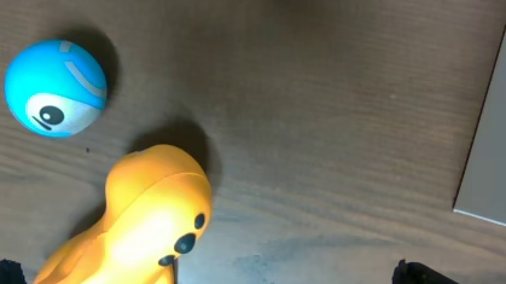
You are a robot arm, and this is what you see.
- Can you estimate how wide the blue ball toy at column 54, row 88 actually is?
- 0.056 m
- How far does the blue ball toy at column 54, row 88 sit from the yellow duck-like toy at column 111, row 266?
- 0.101 m
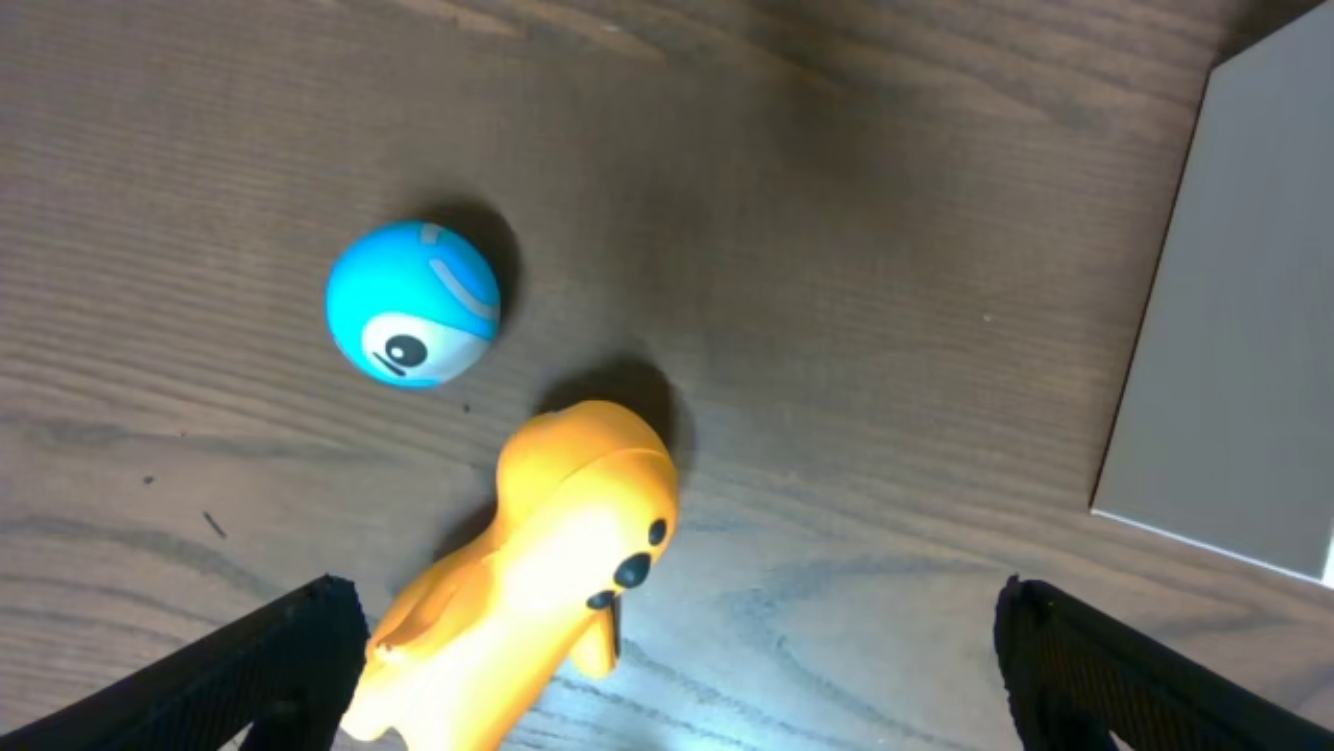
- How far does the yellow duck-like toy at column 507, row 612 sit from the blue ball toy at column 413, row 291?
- 0.107 m
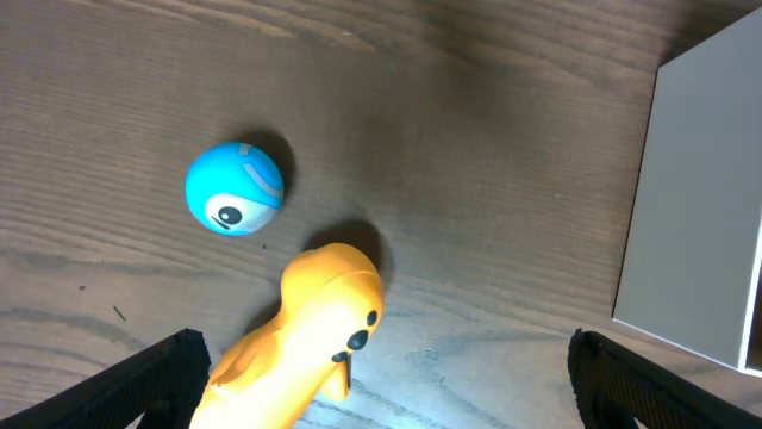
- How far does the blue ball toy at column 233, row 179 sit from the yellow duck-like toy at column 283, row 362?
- 0.107 m
